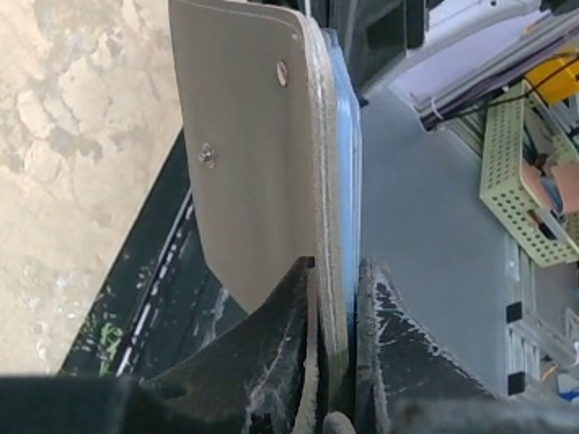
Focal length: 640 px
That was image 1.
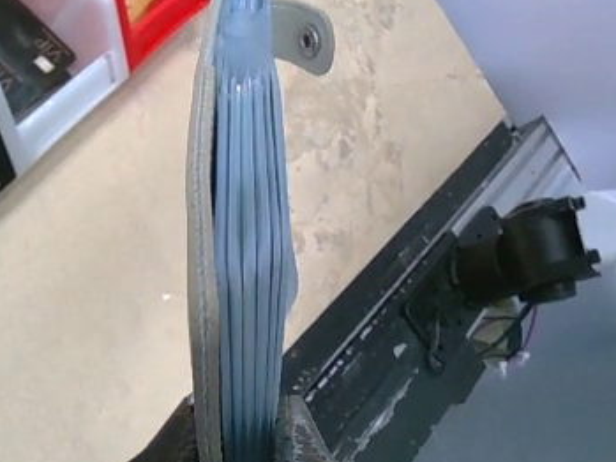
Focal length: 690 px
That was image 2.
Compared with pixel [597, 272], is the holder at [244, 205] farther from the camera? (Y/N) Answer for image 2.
N

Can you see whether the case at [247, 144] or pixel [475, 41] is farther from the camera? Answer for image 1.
pixel [475, 41]

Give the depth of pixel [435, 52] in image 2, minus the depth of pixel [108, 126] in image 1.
21.4 cm

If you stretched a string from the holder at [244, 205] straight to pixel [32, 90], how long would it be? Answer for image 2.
roughly 41.6 cm

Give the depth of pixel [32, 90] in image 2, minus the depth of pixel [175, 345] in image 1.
-8.2 cm

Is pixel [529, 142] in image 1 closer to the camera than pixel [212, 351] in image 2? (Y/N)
N

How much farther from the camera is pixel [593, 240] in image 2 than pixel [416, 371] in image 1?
48.7 cm

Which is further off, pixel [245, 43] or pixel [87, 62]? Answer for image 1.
pixel [87, 62]

